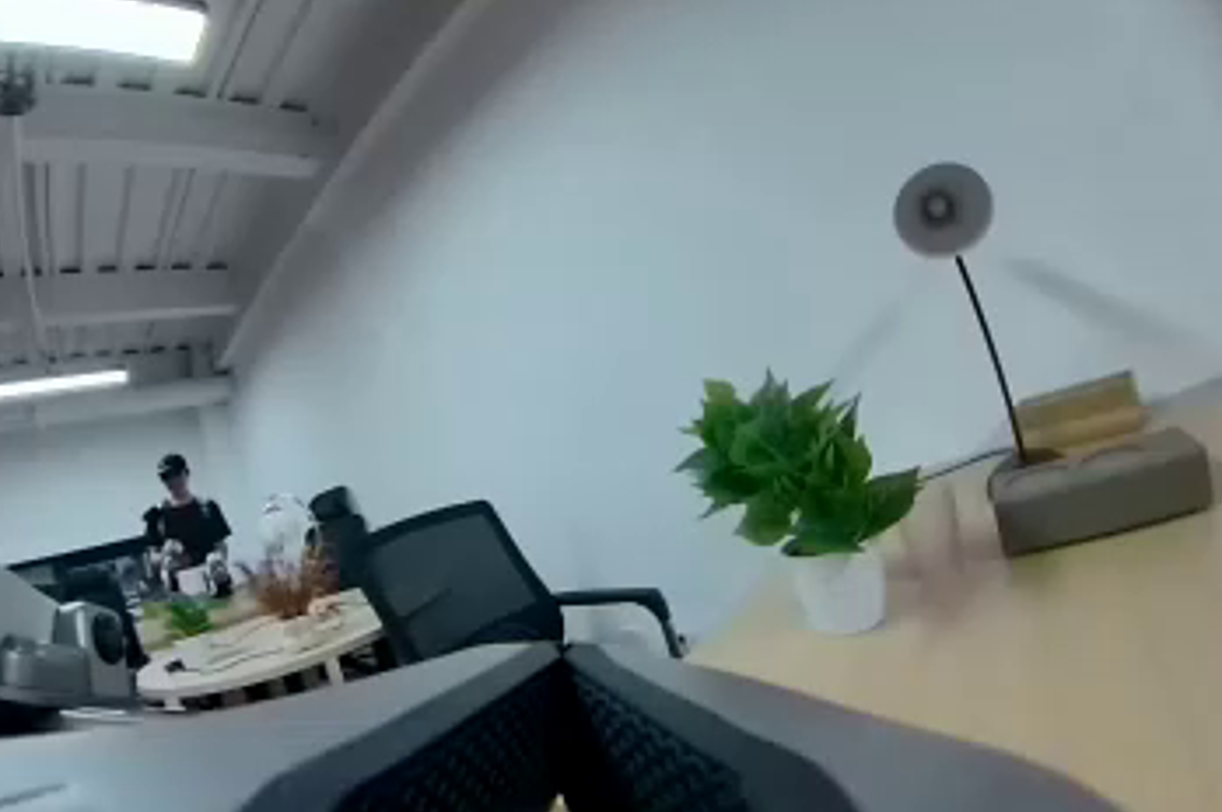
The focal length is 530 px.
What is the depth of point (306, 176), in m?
2.286
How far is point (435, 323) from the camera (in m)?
1.939
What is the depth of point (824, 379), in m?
1.094
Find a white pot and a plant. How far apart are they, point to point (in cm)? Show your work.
White pot: pixel (838, 589), depth: about 47.1 cm
Plant: pixel (779, 453), depth: about 48.3 cm
Difference across the image: about 15.0 cm
Depth difference = 48.3 - 47.1 = 1.2 cm
Total distance = sqrt(difference across the image^2 + depth difference^2) = sqrt(15.0^2 + 1.2^2) = 15.0 cm
